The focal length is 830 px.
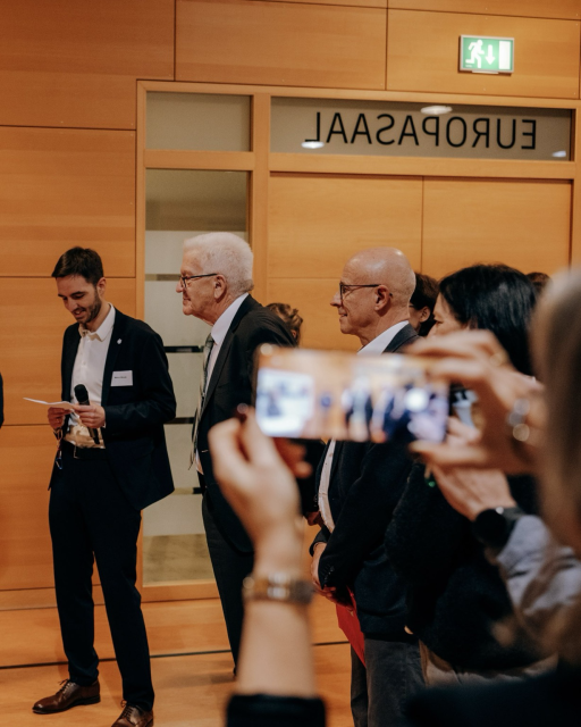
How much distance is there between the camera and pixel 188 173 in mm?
4961

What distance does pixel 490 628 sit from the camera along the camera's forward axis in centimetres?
155

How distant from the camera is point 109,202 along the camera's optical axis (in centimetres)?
482

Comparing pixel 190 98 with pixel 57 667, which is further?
pixel 190 98

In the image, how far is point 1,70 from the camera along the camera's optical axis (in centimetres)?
468

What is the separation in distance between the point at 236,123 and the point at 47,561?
282 centimetres

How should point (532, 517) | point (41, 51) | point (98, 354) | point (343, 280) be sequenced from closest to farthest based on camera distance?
point (532, 517), point (343, 280), point (98, 354), point (41, 51)

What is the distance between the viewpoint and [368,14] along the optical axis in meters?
5.06

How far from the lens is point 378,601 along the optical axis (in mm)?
2287

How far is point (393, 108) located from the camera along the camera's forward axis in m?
5.18

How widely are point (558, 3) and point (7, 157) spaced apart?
356 cm

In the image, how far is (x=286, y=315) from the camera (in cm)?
441

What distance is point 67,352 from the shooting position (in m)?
3.72

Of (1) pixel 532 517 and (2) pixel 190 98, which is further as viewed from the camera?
(2) pixel 190 98

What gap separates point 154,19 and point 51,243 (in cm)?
143

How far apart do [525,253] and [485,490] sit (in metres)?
4.34

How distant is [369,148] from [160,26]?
1434 millimetres

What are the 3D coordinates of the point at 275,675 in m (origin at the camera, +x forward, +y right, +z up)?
(0.78, -0.01, -0.29)

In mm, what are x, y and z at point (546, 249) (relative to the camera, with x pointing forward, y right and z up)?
(5418, 1672, 745)

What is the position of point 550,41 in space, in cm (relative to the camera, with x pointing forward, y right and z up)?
(530, 167, 206)

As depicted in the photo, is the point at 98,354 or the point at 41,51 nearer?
the point at 98,354

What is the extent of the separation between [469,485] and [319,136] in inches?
161

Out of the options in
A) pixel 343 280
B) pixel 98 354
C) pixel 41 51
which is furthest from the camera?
pixel 41 51
